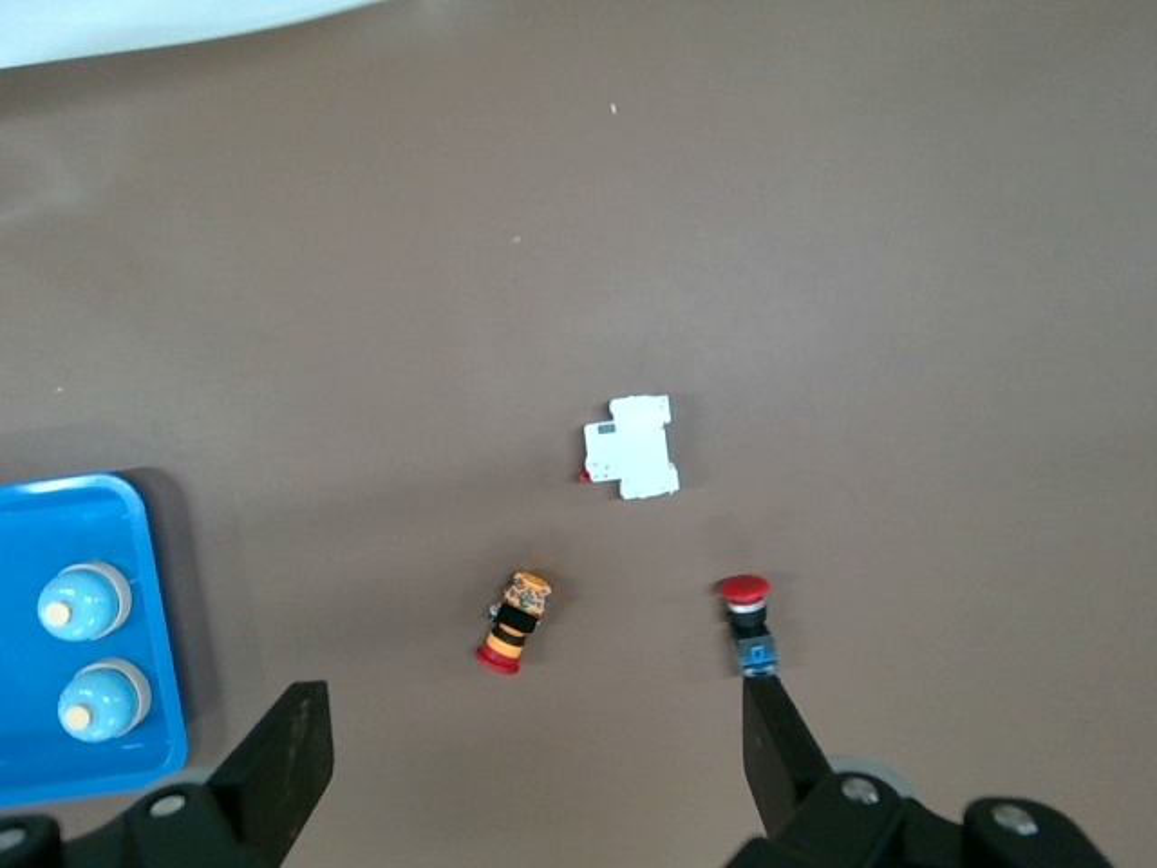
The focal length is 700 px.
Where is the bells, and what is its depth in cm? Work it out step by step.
Pixel: (84, 603)
Edges: (84, 563), (84, 641)
Size in the image = 641 − 563 = 78 px
Actual size ≈ 6.2 cm
Depth = focal length × actual size ÷ size in the image = 700 × 6.2 ÷ 78 = 55.6 cm
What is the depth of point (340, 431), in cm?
57.6
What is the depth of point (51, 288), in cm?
57.8
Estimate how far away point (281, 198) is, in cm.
56.6
